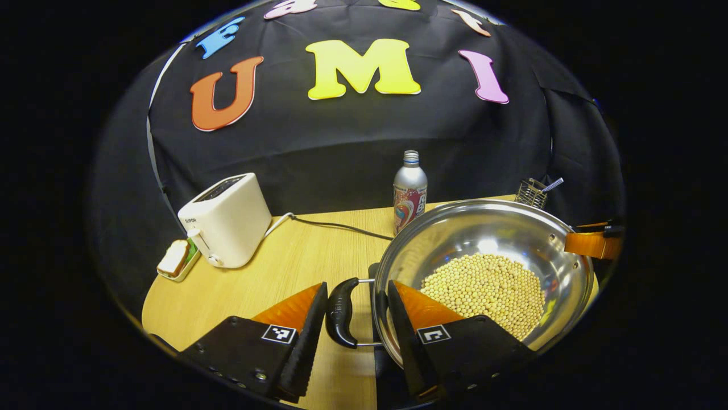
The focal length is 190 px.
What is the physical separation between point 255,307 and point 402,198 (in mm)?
322

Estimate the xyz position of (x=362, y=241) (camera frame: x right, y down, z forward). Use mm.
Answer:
(-1, 73, 354)

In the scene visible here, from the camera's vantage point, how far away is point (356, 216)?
17.21 inches

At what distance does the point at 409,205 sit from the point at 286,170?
0.401 m

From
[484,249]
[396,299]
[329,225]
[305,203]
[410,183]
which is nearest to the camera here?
[396,299]

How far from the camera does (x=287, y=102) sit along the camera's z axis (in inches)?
16.30

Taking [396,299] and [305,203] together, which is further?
[305,203]

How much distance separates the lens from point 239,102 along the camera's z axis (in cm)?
37.1

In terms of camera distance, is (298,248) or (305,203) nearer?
(298,248)

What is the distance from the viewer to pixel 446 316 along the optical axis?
0.253 ft

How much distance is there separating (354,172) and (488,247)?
0.440 metres

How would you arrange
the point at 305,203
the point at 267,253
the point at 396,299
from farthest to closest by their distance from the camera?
the point at 305,203 → the point at 267,253 → the point at 396,299

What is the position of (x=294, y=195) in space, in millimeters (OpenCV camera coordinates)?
(-220, -49, 554)

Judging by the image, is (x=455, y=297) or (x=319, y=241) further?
(x=319, y=241)

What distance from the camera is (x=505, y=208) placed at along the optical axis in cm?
18.1

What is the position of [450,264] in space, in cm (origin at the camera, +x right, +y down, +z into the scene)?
(10.4, 7.5, 18.8)

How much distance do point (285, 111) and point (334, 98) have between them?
0.148m

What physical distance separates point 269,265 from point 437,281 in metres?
0.292

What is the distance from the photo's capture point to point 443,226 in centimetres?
19.5

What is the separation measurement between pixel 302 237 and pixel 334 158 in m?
0.284

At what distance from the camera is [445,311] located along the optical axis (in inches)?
3.30

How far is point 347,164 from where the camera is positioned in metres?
0.532

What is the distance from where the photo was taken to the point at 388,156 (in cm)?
53.3
